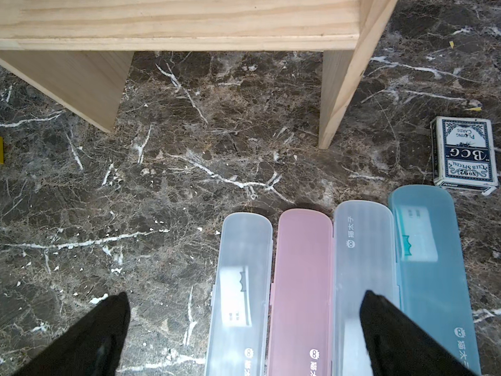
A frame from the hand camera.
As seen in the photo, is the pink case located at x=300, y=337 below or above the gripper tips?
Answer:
Below
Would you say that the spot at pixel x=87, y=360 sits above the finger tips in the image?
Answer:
No
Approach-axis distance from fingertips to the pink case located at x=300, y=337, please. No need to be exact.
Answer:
12 centimeters
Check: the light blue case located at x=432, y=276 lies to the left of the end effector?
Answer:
No
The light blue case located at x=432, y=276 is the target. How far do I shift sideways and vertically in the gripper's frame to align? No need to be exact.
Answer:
Right 23 centimeters, down 16 centimeters
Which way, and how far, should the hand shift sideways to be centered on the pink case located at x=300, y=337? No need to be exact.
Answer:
Right 7 centimeters
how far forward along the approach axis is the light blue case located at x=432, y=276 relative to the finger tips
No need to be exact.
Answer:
15 centimeters
